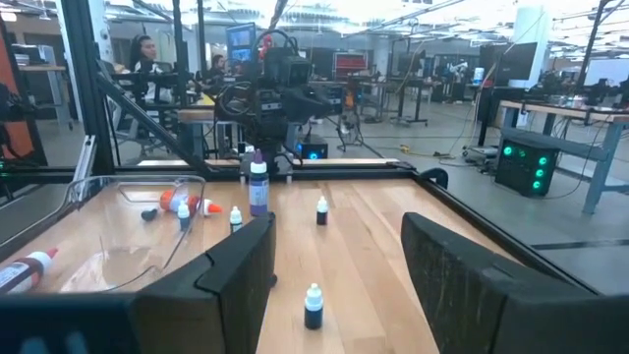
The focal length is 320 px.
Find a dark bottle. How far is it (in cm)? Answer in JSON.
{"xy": [313, 305], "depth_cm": 31.8}
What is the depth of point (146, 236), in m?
0.493
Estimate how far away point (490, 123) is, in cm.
428.6
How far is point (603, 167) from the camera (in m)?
2.888
